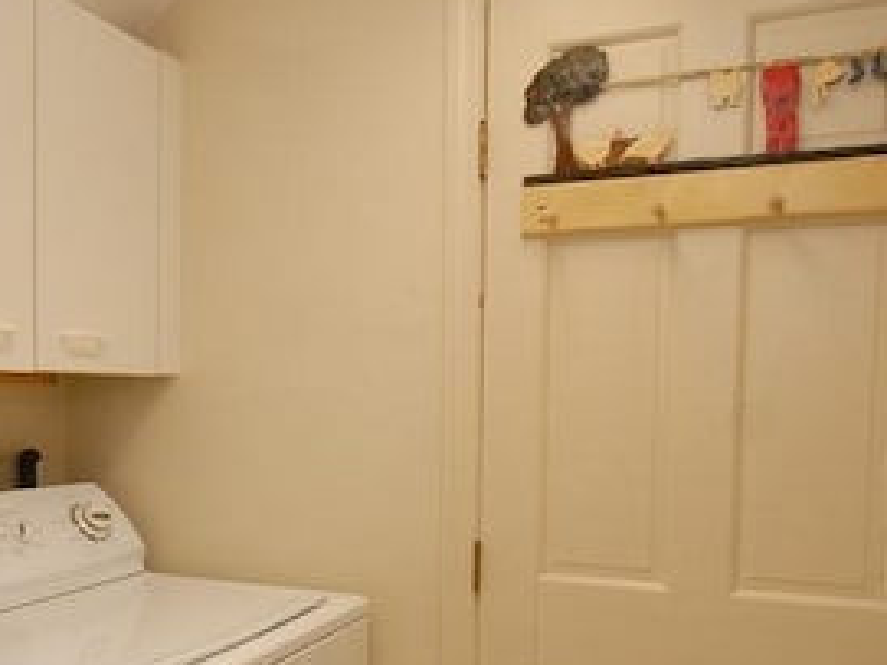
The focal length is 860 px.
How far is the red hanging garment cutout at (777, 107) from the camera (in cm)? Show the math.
Endpoints: (779, 61), (779, 154)
Real span ~ 15.5 cm
Span in the image = 154 - 61 = 93 px
Distance from the camera = focal length * real span / span in the image = 860 * 15.5 / 93 = 143.3 cm
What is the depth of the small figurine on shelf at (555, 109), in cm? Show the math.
Endpoints: (598, 44), (554, 173)
Real span ~ 24.8 cm
Span in the image = sqrt((598 - 554)**2 + (173 - 44)**2) = 136 px
Distance from the camera = focal length * real span / span in the image = 860 * 24.8 / 136 = 156.8 cm
